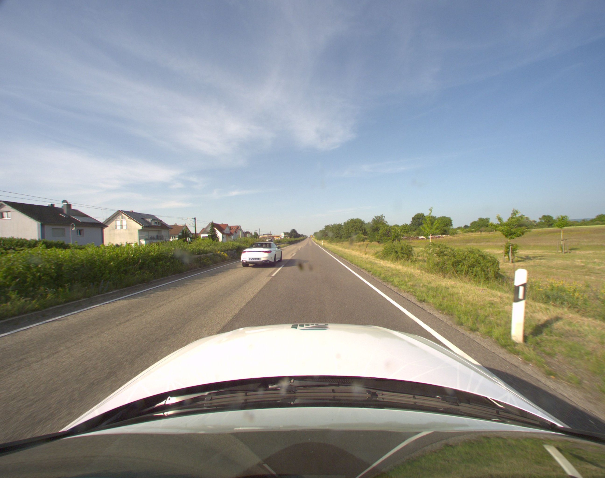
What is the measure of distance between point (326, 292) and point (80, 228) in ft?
176

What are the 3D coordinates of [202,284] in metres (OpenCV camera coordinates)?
(-3.54, 1.59, 7.69)

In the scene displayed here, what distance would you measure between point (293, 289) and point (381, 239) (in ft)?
165

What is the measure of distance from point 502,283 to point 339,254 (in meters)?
12.1

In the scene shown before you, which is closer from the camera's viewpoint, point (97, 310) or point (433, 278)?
point (97, 310)

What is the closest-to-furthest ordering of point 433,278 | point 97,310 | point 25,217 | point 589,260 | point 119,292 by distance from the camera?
point 97,310
point 119,292
point 433,278
point 589,260
point 25,217

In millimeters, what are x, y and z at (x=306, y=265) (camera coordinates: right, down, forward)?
(-28, 1561, 13001)

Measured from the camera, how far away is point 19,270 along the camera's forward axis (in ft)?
16.9

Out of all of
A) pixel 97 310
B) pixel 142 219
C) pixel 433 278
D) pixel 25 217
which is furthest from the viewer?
pixel 142 219

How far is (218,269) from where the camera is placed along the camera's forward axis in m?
11.8

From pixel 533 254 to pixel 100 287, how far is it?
32289 mm

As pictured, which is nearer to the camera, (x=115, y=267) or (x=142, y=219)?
(x=115, y=267)

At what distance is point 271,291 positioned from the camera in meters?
6.62

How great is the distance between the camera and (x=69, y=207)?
4180 cm

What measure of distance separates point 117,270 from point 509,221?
24.0m

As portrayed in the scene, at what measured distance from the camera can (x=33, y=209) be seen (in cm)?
3718

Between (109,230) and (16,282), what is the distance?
65758 millimetres

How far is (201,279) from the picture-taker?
8850 mm

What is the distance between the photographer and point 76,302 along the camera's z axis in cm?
535

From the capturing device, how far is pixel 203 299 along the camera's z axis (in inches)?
228

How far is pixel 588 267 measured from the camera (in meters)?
14.1

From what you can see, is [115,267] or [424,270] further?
[424,270]

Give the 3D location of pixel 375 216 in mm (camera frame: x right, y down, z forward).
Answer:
(17053, -5258, 56365)
